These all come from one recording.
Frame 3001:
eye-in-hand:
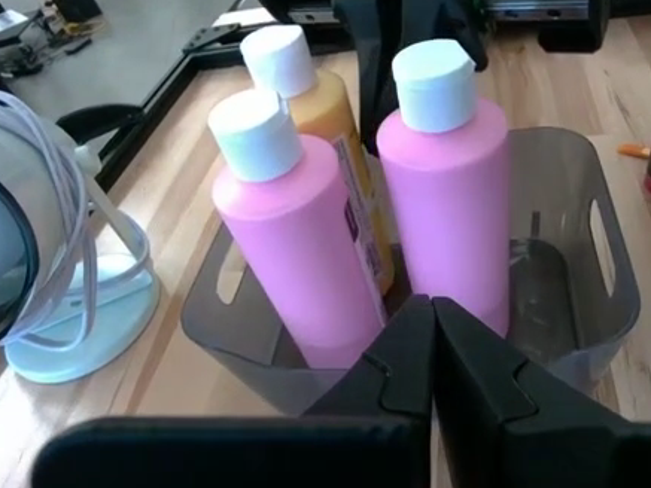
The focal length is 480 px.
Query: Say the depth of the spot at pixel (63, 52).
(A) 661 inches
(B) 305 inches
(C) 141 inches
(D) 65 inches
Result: C
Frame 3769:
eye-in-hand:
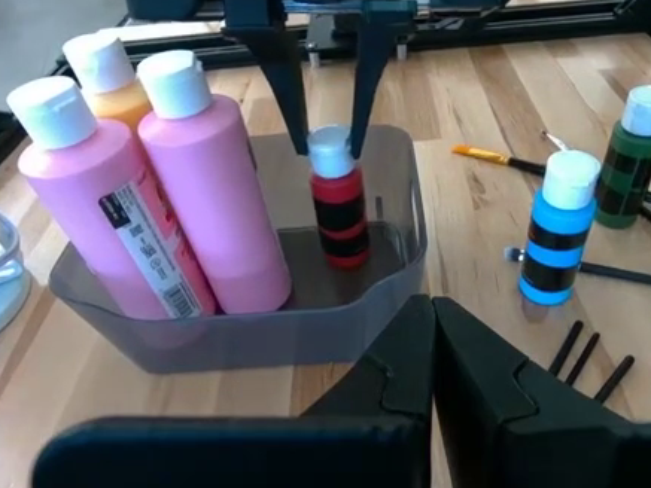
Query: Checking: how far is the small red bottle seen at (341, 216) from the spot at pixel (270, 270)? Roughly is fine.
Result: 2 inches
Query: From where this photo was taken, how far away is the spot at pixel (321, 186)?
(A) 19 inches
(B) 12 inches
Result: B
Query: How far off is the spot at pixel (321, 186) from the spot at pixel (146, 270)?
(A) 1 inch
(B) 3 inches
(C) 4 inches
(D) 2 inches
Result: C
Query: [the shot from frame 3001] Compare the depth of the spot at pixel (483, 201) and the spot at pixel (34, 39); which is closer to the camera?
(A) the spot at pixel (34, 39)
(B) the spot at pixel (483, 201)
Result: B
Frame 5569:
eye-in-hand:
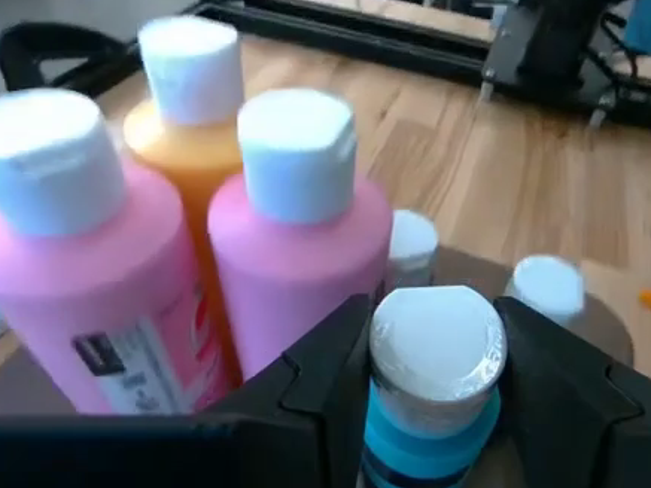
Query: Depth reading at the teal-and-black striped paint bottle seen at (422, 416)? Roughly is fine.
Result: 3 inches
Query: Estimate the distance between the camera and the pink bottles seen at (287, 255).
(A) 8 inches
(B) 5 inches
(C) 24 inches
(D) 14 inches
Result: B
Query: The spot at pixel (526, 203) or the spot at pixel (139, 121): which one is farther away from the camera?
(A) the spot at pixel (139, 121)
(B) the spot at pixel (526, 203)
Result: B
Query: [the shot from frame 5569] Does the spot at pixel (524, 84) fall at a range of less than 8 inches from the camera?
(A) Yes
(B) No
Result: B
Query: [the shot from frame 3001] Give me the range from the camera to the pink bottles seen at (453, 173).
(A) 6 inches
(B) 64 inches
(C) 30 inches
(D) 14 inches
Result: A
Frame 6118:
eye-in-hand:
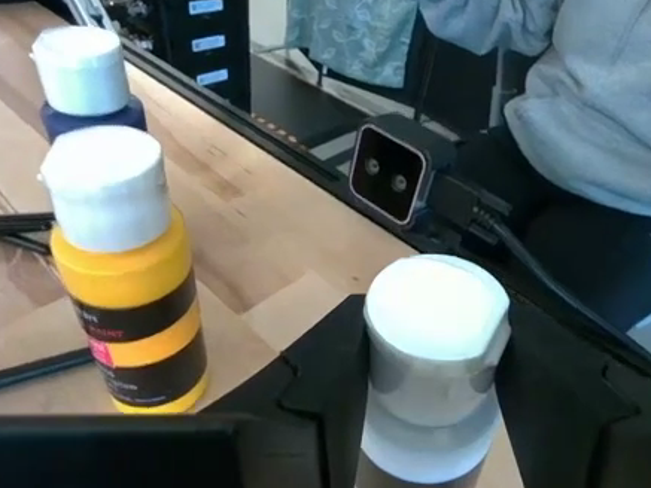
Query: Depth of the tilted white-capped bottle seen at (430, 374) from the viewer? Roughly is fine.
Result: 3 inches
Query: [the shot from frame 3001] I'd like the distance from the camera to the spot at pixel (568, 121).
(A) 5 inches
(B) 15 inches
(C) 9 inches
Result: B
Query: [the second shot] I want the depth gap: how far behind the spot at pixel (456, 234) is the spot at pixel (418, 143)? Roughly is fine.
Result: 4 inches
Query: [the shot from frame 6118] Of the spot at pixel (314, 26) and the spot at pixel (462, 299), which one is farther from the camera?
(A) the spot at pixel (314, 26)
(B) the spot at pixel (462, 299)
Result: A
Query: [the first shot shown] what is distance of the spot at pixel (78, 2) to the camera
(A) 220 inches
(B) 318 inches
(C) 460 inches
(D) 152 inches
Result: D
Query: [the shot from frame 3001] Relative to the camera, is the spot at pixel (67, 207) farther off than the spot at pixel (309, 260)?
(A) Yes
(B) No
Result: A
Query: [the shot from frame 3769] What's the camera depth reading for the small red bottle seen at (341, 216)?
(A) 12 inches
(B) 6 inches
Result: A
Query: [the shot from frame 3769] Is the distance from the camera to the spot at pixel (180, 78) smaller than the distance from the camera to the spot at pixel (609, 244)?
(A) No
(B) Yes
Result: B
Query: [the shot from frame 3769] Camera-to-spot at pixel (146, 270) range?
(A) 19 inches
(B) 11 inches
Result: B
